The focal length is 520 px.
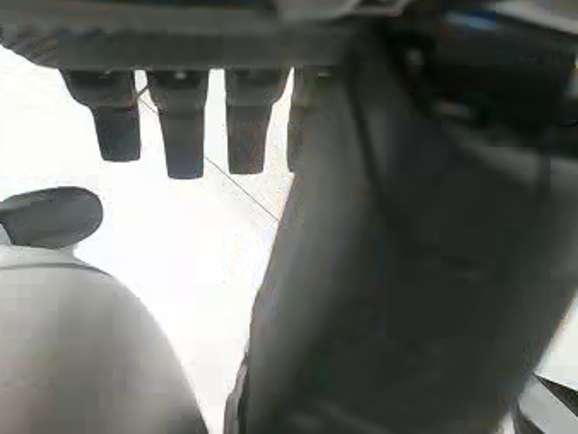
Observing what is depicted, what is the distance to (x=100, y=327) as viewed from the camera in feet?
0.321

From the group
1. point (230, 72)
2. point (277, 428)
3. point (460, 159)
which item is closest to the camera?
point (460, 159)

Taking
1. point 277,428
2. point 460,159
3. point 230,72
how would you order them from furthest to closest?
point 230,72 → point 277,428 → point 460,159

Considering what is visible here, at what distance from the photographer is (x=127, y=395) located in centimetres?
8.8

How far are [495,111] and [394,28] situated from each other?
14 mm

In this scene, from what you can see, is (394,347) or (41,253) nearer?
(394,347)

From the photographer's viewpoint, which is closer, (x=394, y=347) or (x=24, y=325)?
(x=394, y=347)

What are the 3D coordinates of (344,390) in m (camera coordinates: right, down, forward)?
(0.007, 0.022, 0.067)

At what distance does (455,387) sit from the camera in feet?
0.210

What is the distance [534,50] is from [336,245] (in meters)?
0.028

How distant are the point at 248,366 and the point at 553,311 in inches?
1.64

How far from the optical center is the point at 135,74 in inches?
3.99

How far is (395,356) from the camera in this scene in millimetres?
62

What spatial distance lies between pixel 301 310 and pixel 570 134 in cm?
3.4

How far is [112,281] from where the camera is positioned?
0.117 meters

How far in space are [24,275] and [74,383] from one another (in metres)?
0.033

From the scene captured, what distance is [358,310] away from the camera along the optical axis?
0.060 m

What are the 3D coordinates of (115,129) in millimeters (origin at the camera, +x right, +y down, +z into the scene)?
(-43, -22, 124)

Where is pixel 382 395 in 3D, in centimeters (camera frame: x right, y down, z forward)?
(1.1, 2.3, 6.6)

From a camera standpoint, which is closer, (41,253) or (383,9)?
(383,9)

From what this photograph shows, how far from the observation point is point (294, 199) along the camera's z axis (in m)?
0.066

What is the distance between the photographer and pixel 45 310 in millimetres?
98

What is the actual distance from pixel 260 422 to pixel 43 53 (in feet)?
0.200
